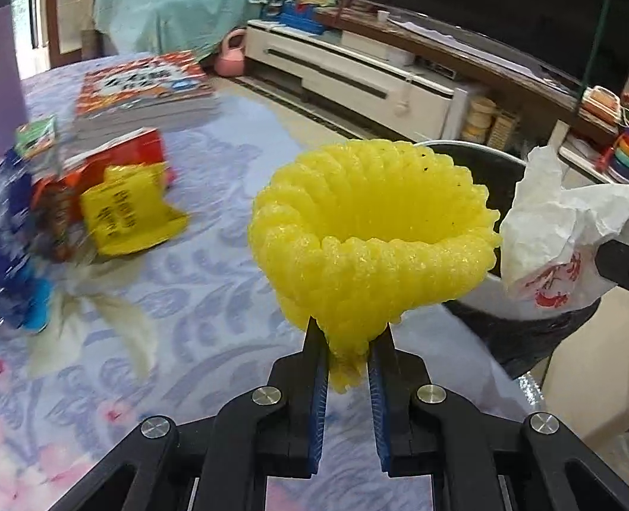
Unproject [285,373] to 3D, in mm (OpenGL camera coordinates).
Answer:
(-8, -30, -90)

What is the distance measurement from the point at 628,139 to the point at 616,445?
0.830 m

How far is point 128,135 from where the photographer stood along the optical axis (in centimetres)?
25.2

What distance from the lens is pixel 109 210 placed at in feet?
0.646

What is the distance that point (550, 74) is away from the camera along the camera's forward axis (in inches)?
36.82

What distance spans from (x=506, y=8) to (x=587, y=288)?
4.061ft

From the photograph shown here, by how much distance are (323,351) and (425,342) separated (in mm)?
106

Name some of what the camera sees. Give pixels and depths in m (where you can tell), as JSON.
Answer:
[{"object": "low white cabinet", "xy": [343, 75], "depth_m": 1.286}, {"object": "yellow foam net", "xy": [373, 229]}]

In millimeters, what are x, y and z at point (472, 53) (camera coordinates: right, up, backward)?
(509, 663, -988)

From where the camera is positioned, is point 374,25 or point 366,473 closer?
point 366,473

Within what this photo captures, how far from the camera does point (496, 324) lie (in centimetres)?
20.4

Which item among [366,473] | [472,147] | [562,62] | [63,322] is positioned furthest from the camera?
[562,62]

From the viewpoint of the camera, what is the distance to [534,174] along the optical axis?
0.464 ft

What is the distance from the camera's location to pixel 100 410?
0.467ft

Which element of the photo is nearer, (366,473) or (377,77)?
(366,473)

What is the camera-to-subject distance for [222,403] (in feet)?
0.516

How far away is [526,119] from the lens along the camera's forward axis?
1030 mm

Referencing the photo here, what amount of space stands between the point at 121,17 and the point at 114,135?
1.776 meters
